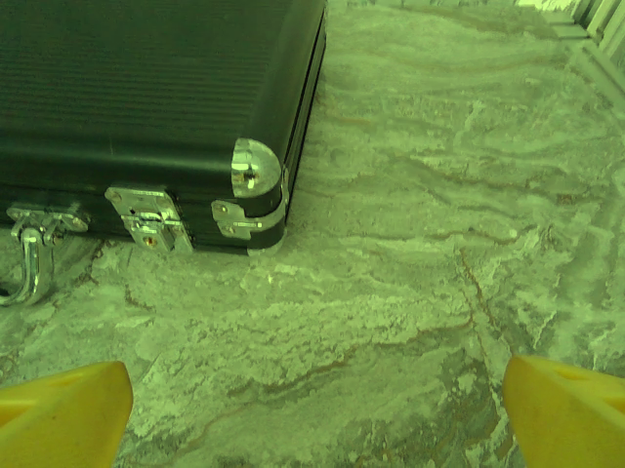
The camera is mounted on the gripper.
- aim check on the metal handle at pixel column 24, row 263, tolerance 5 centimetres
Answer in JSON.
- {"answer": false}
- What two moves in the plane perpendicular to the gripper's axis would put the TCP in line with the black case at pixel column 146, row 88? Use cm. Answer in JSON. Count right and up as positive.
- {"right_cm": -7.2, "up_cm": 5.9}
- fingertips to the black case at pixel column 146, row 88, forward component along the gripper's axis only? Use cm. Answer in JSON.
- {"answer_cm": 10.5}
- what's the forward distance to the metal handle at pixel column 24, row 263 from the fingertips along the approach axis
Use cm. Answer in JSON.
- {"answer_cm": 7.2}
